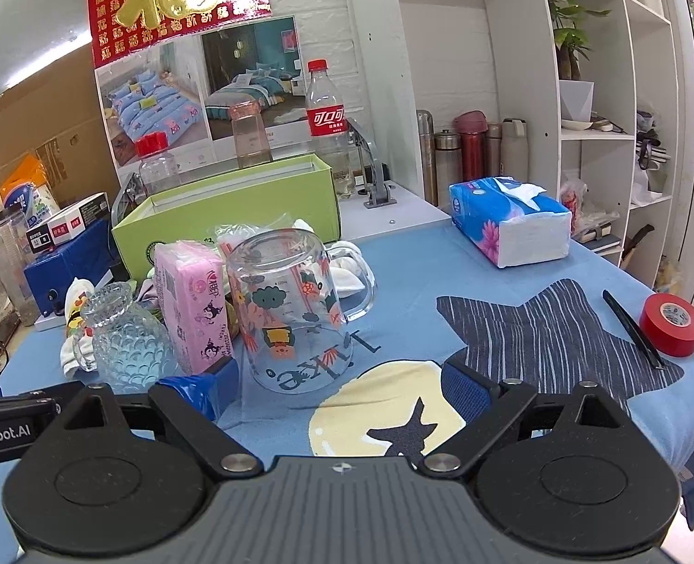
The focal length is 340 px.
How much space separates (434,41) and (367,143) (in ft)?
1.202

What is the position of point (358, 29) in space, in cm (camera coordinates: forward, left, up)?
(53.8, -2.3, 48.5)

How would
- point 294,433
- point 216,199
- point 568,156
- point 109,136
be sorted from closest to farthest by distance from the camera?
point 294,433 → point 216,199 → point 109,136 → point 568,156

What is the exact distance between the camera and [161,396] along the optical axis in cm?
7.8

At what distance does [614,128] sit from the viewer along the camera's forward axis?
0.612 meters

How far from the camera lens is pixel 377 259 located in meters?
0.388

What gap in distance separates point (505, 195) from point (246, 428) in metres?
0.343

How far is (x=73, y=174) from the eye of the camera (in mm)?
521

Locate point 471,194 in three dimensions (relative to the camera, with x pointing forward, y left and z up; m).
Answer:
(0.379, -0.146, 0.103)

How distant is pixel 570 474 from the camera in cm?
4.5

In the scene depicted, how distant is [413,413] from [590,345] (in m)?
0.151

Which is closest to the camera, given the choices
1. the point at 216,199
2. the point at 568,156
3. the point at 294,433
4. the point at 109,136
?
the point at 294,433

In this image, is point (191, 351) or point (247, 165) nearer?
point (191, 351)

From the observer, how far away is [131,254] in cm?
36.2

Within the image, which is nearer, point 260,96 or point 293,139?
point 260,96

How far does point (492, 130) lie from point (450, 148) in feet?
0.383

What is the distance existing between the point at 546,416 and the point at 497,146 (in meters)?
0.737

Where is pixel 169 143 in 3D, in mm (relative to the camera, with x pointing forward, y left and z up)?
(553, 335, 261)

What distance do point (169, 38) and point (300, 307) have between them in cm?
61.2

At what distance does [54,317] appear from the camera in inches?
14.33

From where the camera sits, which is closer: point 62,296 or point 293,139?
point 62,296

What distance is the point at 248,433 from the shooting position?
210 millimetres

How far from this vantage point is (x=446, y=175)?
2.313ft
